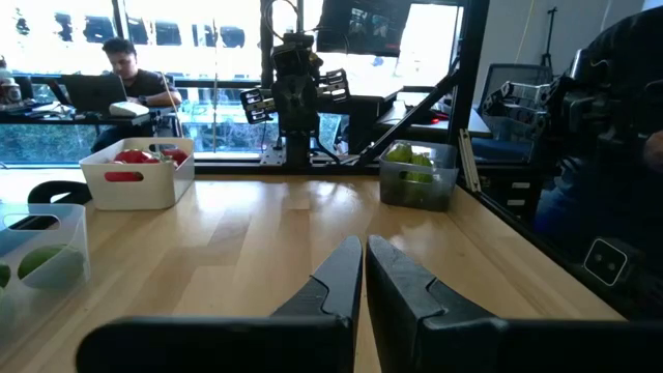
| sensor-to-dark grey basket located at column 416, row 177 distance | 59.1 centimetres |
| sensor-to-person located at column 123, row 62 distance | 235.1 centimetres |
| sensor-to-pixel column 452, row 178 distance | 57.0 centimetres |
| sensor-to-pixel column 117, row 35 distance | 312.5 centimetres |
